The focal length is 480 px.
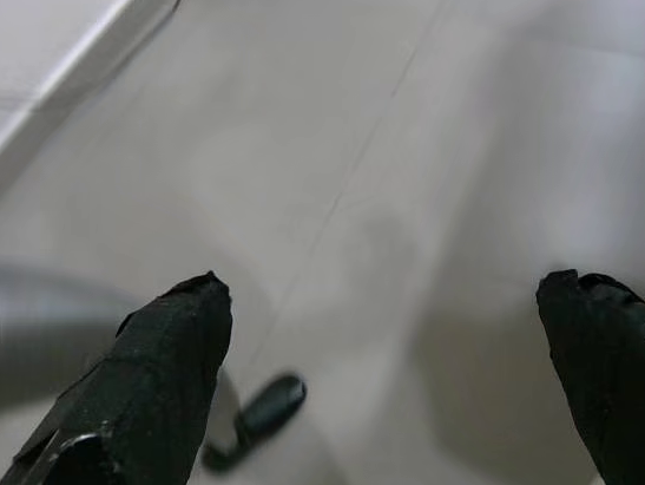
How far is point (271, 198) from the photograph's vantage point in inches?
37.31

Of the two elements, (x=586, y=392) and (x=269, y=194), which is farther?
(x=269, y=194)

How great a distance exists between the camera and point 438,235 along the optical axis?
2.863ft

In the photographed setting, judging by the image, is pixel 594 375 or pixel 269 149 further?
pixel 269 149

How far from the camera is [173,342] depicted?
7.7 centimetres

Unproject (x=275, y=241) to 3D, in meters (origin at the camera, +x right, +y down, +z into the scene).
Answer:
(-0.087, -0.001, 0.912)

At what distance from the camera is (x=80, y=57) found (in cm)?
109.6

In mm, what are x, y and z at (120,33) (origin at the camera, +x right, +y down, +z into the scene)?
(-467, -484, 1144)

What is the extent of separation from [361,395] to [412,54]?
0.731 m

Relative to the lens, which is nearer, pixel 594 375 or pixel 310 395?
pixel 594 375

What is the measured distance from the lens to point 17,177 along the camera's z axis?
100.1cm

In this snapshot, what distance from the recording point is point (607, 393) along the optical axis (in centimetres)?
7.7

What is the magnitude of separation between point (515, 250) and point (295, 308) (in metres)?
0.402

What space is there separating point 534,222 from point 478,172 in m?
0.139

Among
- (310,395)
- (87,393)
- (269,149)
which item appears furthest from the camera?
(269,149)

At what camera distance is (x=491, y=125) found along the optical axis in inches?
37.14

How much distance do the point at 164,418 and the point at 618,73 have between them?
1.122 metres

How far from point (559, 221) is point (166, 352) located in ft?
2.933

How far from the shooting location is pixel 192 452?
8.7 cm

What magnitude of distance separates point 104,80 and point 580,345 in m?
1.214

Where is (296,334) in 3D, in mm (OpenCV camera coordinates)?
(-44, 159, 835)

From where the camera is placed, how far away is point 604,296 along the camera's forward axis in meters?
0.082

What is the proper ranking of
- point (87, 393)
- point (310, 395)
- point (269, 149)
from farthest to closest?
point (269, 149) → point (310, 395) → point (87, 393)
